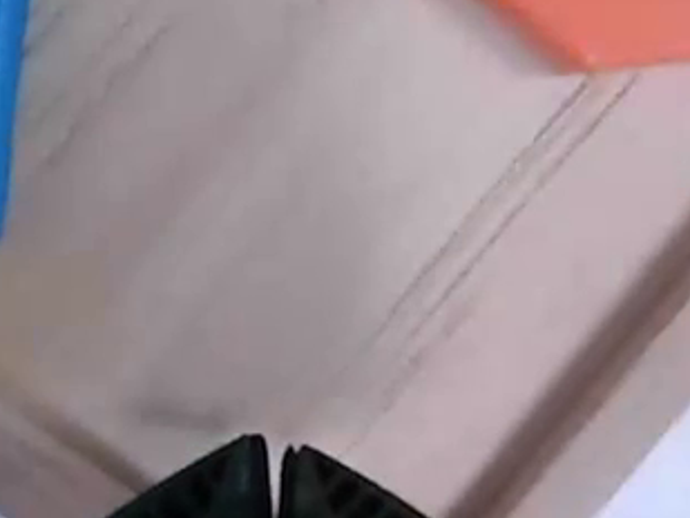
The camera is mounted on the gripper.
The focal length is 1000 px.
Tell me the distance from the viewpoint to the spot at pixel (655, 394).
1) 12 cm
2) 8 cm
1)
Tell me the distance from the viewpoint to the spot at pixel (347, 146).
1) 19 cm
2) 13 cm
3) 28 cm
2)
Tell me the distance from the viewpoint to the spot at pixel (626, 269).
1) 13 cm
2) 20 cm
1)
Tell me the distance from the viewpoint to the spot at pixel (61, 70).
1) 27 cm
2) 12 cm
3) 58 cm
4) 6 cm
2)
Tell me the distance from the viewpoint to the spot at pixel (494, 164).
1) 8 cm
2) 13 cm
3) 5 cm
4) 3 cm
2)
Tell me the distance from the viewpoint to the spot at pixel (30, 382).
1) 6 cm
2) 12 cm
2)
